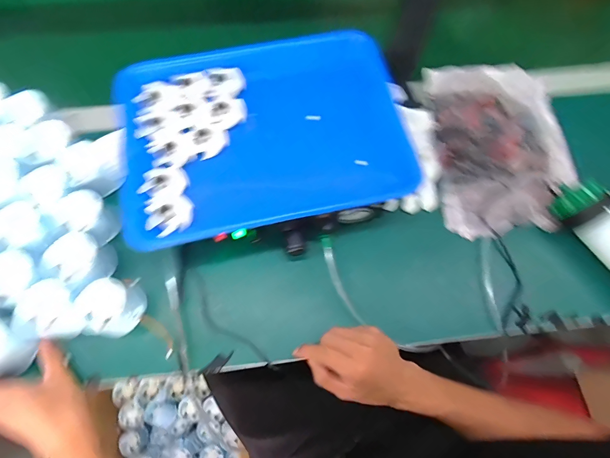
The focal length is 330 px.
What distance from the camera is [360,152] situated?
16.24 inches

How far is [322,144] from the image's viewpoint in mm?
431

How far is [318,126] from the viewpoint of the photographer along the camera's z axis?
43.2cm

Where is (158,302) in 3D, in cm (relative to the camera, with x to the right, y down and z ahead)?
(-18.4, 9.2, 41.7)

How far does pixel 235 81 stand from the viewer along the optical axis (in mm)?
436

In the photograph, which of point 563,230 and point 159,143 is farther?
point 563,230

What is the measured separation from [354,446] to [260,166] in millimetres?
399

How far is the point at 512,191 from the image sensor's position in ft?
1.528

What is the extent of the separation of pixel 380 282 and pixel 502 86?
37.4cm

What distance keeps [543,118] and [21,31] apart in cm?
97.8

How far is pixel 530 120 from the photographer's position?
1.680ft

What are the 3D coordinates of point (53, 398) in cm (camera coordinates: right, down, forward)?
(-26.1, 17.6, 34.5)

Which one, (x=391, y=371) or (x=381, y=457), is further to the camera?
(x=381, y=457)

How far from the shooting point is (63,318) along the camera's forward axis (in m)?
0.378

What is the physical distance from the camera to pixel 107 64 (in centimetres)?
77.1

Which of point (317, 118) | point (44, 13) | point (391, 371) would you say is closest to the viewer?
point (391, 371)

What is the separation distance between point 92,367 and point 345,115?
16.96 inches

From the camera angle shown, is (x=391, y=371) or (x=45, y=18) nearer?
(x=391, y=371)

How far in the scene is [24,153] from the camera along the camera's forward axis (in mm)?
423

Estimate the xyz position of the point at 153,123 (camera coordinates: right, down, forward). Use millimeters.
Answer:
(-184, -127, 404)

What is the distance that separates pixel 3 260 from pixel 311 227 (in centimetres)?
36.0

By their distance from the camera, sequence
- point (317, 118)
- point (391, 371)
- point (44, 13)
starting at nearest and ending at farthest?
point (391, 371), point (317, 118), point (44, 13)

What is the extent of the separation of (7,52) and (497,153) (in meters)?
0.948
